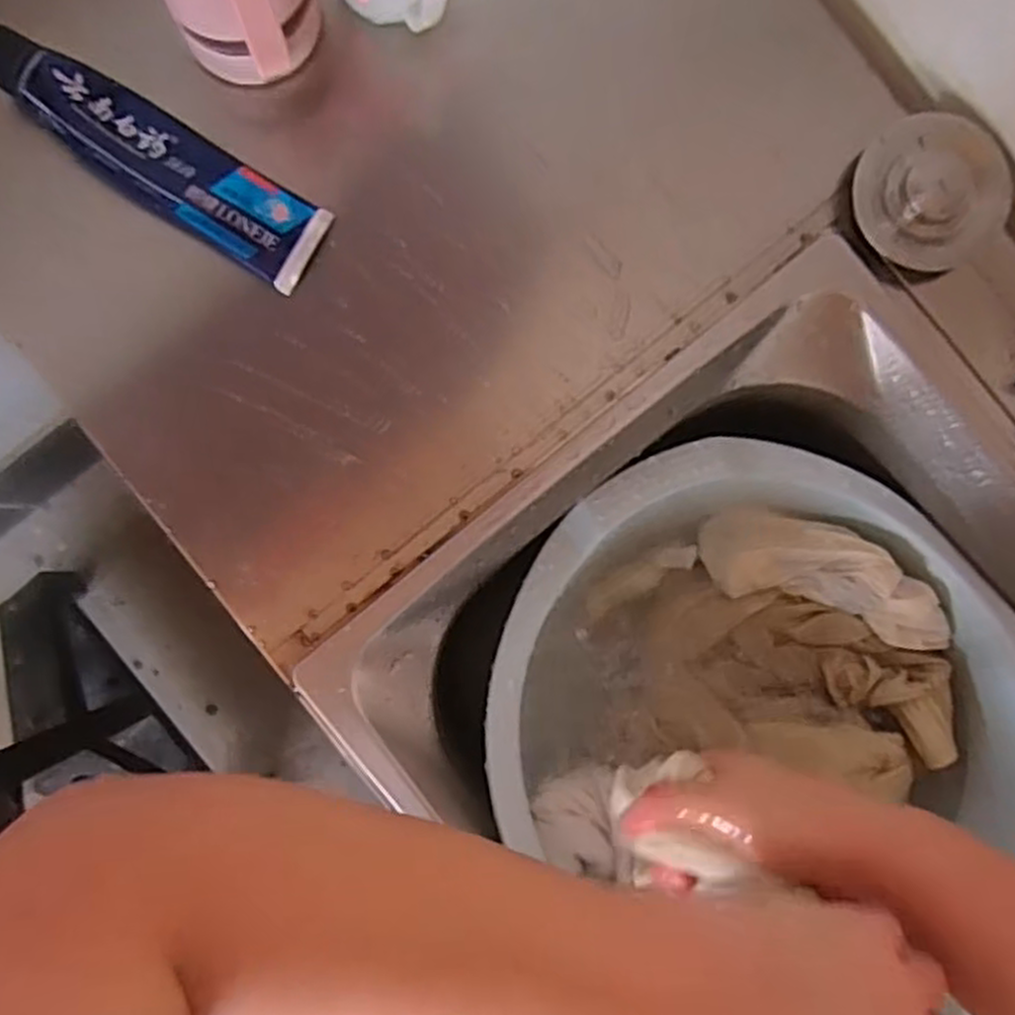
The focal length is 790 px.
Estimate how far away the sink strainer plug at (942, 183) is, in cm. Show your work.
Edge pixels: (931, 111), (931, 275)
Physical span ≈ 9.1 cm
Apparent span = 275 − 111 = 164 px
Distance = focal length × physical span / apparent span = 790 × 9.1 / 164 = 43.8 cm
